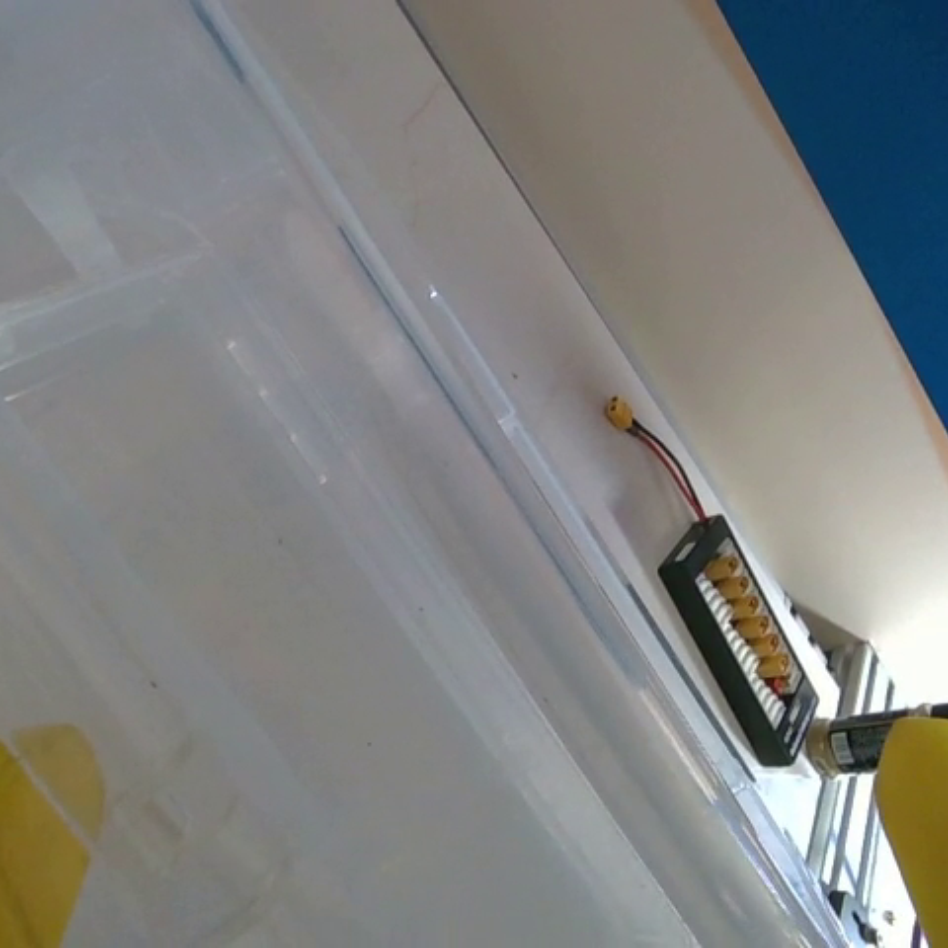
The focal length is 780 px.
(1) distance gripper fingertips→the black connector strip located at [741, 636] (cm)? Roughly is fine. Number only.
Solution: 41
